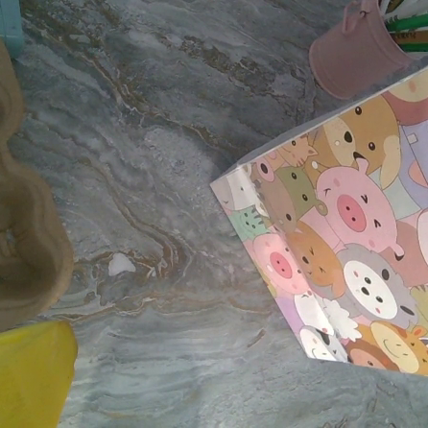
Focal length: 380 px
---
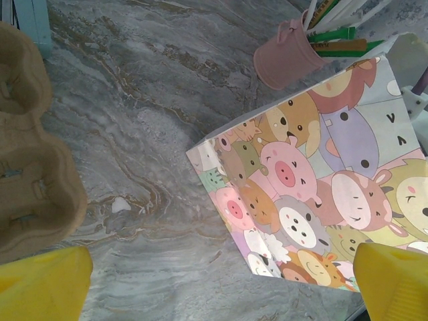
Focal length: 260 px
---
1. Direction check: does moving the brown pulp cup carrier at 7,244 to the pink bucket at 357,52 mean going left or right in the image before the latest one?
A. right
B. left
A.
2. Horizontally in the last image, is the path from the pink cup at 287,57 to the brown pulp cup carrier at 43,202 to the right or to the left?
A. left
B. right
A.
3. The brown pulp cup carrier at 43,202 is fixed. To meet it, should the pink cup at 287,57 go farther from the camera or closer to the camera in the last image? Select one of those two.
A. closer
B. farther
A.
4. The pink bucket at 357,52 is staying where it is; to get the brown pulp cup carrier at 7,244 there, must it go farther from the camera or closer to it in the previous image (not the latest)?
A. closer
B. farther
B.
